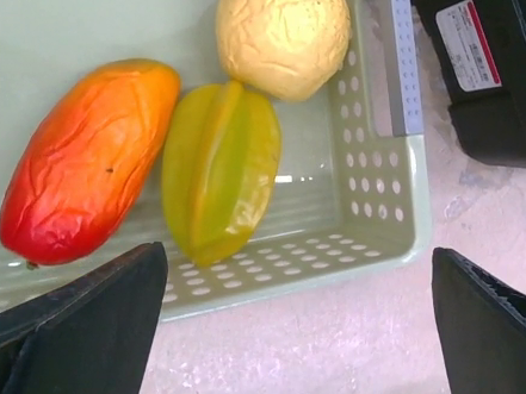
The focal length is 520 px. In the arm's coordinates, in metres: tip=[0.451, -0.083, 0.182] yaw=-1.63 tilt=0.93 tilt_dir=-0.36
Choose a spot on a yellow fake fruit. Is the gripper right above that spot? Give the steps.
Yellow fake fruit: pixel (222, 144)
Spot straight below the gripper: (220, 226)
Offset right in the image ≈ -0.001 m
Offset up in the image ≈ 0.041 m
Image right, in the arm's axes = (cos(yaw), sin(yaw)) = (cos(-1.63), sin(-1.63)) = (-0.059, -0.998)
Image up, in the arm's axes = (-sin(yaw), cos(yaw)) = (0.998, -0.059)
Move = offset right × image right + offset up × image up = -0.001 × (-0.059, -0.998) + 0.041 × (0.998, -0.059) = (0.041, -0.001) m
Goal = tip + move = (0.451, -0.083) + (0.041, -0.001) = (0.492, -0.084) m
Distance to move = √(0.041² + (-0.001)²) = 0.041 m
Lined up (within 0.02 m)? 0.041 ≥ 0.02, so no
